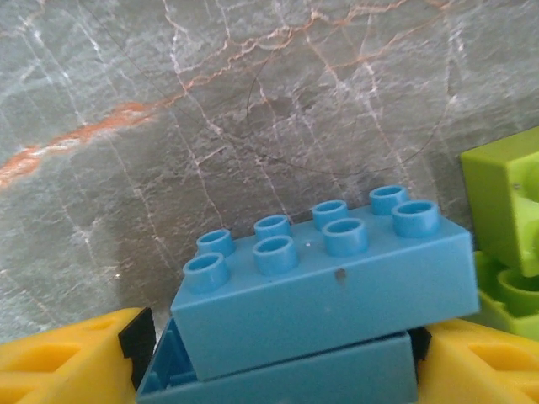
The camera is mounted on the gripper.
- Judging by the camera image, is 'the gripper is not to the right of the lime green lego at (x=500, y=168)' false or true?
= true
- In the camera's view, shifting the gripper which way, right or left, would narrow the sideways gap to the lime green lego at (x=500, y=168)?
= right
